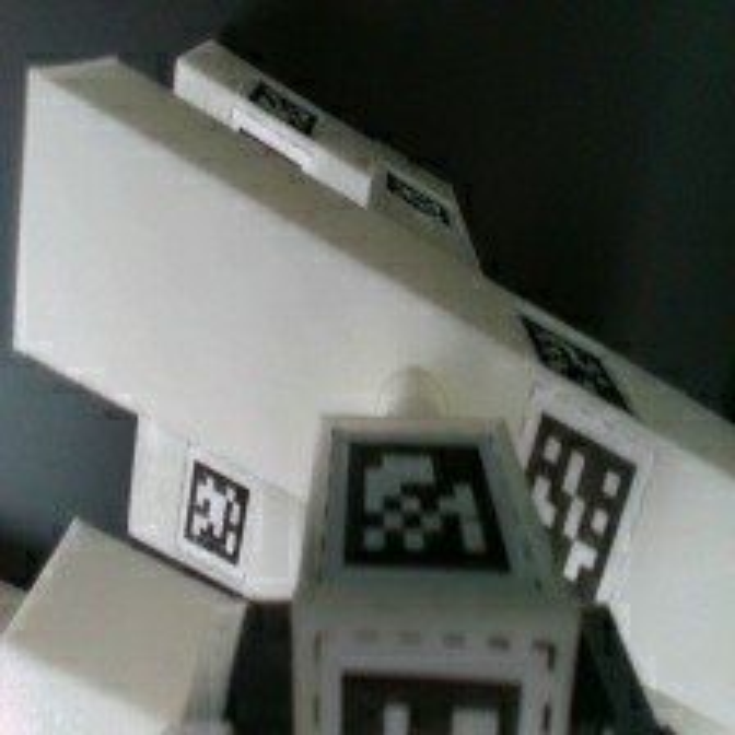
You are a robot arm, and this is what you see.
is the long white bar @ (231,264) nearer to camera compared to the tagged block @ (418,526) no
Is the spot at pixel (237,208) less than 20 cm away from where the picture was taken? yes
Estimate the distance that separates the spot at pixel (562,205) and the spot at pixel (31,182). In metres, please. 0.164 m
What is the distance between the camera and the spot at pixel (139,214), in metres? 0.094 m
